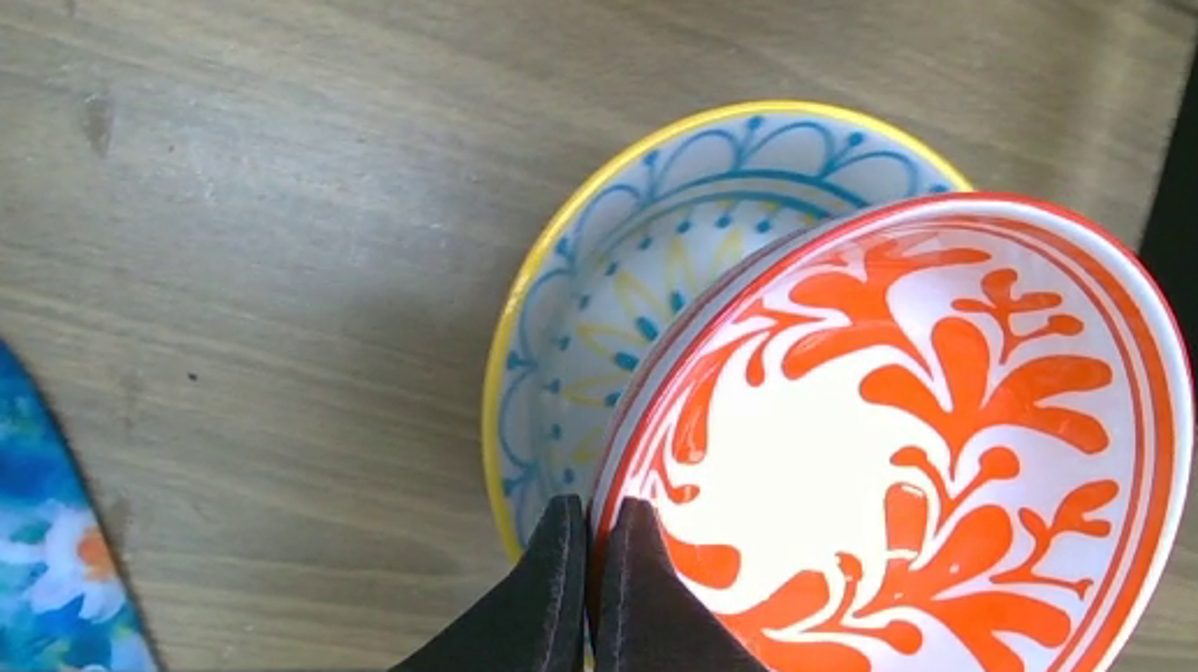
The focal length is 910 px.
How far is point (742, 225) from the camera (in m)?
0.206
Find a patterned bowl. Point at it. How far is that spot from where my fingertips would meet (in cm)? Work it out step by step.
Where the fingertips would meet: at (606, 521), depth ≈ 14.9 cm
Patterned bowl: at (719, 186), depth ≈ 18.8 cm
Ahead = object depth - fingertip depth = 18.8 - 14.9 = 3.9 cm
Right of the fingertips ≈ 2.2 cm
Down from the fingertips ≈ -6.4 cm
Straight-line distance = √(ahead² + right² + down²) = √(3.9² + 2.2² + (-6.4)²) = 7.8 cm
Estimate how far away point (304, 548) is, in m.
0.220
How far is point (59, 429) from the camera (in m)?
0.201
